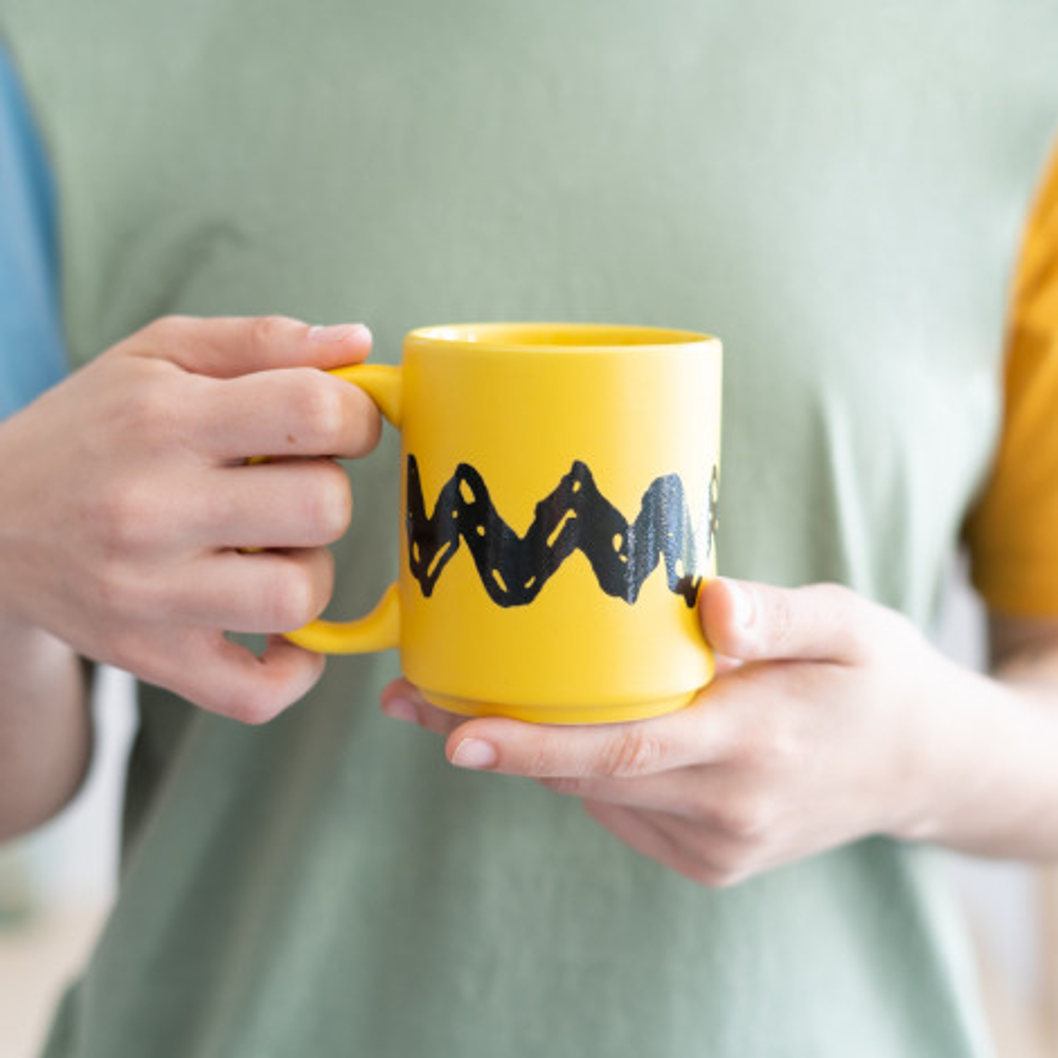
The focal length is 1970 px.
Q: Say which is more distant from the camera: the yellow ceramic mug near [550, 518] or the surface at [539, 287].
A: the surface at [539, 287]
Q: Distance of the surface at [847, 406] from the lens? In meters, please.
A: approximately 0.637 meters
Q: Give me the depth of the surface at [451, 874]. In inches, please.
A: approximately 25.7 inches
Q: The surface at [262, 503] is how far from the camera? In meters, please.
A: approximately 0.519 meters
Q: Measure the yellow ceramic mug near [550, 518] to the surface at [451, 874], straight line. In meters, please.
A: approximately 0.182 meters
